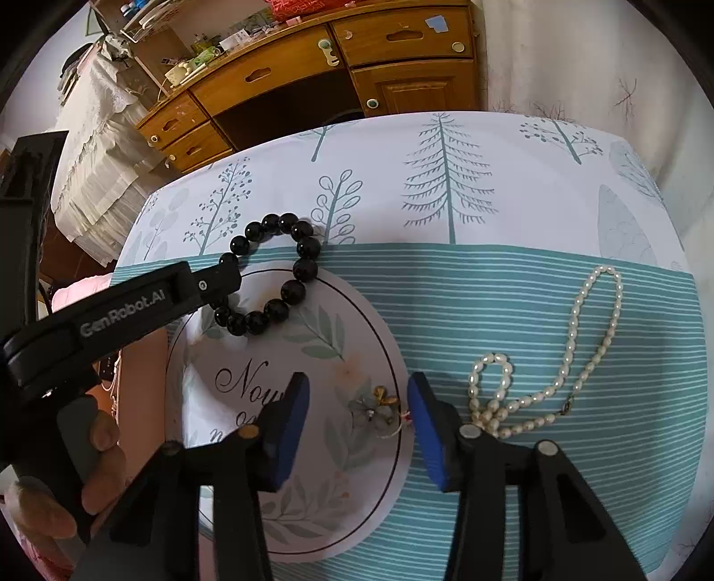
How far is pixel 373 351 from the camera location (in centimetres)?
14.2

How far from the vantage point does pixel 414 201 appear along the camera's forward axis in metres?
0.168

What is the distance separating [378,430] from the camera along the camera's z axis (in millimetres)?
128

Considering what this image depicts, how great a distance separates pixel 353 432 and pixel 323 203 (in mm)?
154

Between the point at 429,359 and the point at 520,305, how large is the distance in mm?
57

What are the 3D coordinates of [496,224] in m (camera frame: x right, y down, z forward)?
(0.084, -0.050, 0.146)

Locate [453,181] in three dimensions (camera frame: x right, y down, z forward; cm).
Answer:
(6.4, -8.6, 16.4)

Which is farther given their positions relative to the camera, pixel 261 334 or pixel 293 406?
pixel 261 334

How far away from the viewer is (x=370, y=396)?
0.134 metres

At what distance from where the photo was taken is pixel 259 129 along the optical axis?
34.59 inches

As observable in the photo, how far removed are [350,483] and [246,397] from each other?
81mm

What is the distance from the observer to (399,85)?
552 mm

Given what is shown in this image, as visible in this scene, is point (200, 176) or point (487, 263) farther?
point (200, 176)

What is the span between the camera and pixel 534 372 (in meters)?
0.114

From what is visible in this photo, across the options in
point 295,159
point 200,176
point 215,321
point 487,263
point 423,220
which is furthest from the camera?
point 200,176

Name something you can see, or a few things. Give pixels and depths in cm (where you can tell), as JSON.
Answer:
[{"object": "pearl necklace", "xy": [570, 352]}, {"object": "small gold-and-pale trinket", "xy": [379, 409], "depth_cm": 13.1}]

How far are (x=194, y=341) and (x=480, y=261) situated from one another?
206mm

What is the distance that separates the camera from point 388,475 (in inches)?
4.64
